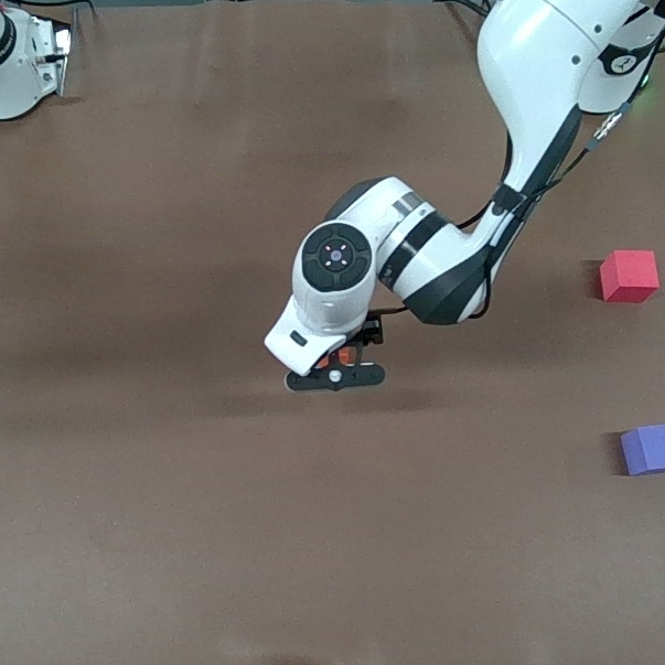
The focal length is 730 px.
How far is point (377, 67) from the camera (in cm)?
130.6
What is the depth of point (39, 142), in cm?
127.7
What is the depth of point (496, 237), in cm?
71.9
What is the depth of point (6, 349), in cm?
114.4
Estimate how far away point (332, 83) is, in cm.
129.8
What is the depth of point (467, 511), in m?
1.036
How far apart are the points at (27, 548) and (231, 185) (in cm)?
65.4
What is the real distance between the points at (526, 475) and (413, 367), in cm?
22.7
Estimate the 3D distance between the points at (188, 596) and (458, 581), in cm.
37.5
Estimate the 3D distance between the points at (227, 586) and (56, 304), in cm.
51.5
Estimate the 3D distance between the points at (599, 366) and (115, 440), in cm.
74.6
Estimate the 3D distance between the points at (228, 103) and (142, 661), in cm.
91.1
